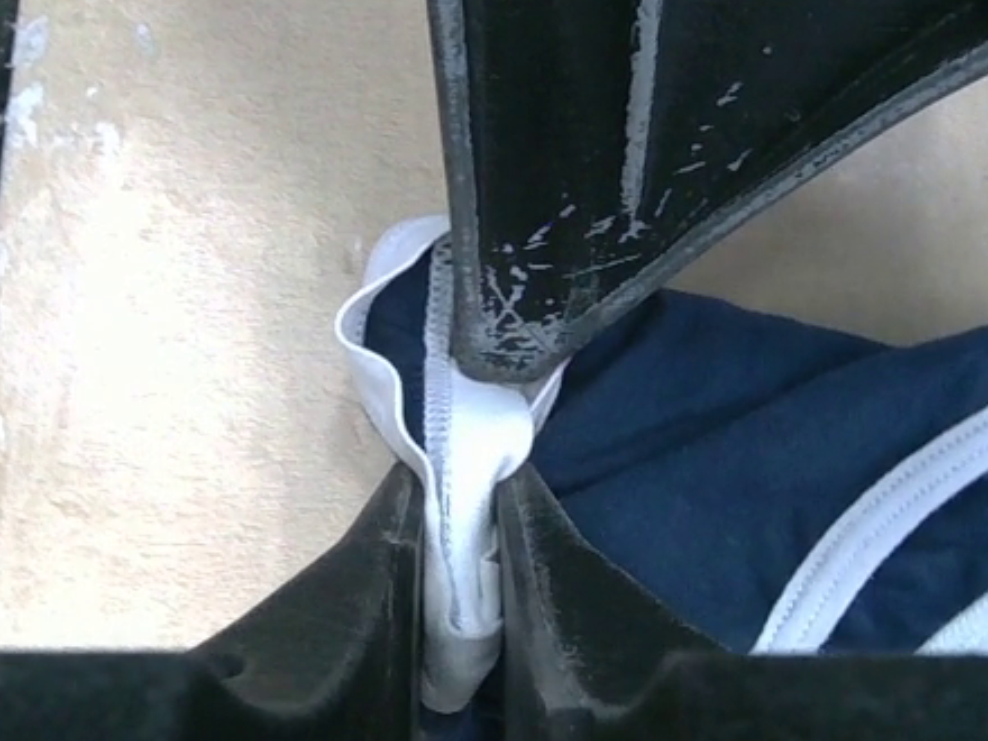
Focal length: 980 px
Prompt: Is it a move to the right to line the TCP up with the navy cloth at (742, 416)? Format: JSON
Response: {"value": true}

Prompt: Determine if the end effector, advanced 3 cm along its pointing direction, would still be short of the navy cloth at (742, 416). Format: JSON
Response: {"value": false}

